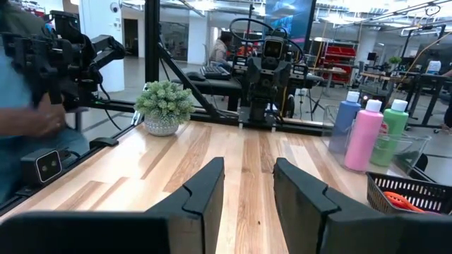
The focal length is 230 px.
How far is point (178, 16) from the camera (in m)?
4.274
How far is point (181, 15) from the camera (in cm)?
427.3
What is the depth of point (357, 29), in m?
4.374
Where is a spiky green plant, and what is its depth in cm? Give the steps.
Location: (164, 103)
Endpoints: (144, 91), (190, 112)
Apparent size = √((190 − 144)² + (112 − 91)²) = 51 px
True size ≈ 13.0 cm
Depth = focal length × true size / apparent size = 230 × 13.0 / 51 = 58.6 cm
